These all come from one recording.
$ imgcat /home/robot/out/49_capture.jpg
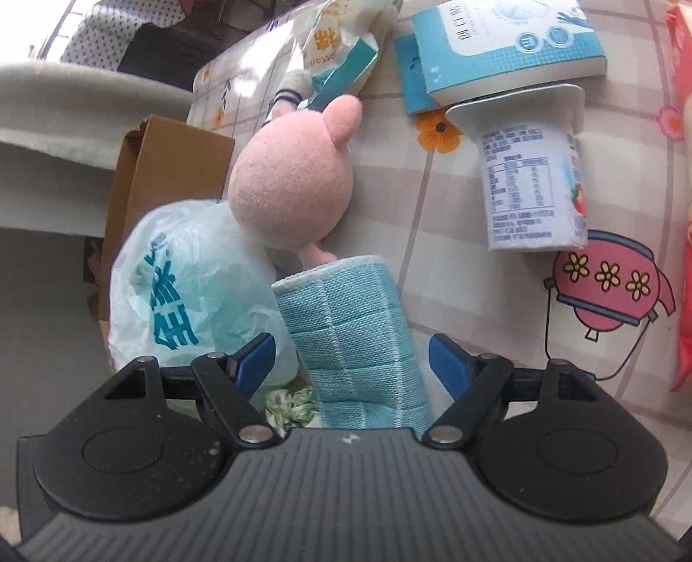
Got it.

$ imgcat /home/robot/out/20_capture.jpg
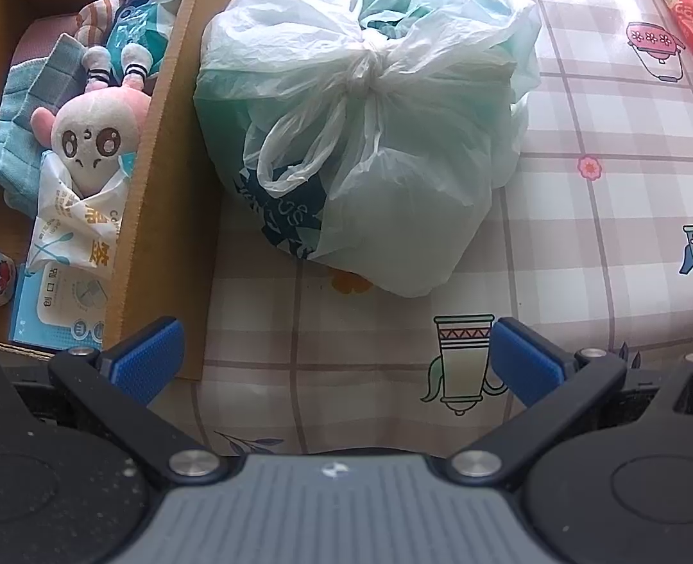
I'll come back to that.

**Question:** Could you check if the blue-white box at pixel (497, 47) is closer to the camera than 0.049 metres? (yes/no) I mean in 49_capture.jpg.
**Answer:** No.

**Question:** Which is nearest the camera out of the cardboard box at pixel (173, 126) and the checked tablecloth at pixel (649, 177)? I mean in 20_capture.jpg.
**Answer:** That's the cardboard box.

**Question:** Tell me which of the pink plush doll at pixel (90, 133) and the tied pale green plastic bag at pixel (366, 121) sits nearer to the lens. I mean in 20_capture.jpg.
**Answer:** The tied pale green plastic bag is the nearer one.

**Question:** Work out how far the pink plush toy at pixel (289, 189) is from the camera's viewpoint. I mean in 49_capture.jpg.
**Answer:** The depth is 0.162 metres.

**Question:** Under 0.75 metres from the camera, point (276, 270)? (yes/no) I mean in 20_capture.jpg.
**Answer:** Yes.

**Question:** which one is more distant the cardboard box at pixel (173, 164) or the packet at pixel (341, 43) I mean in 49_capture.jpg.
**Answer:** It's the cardboard box.

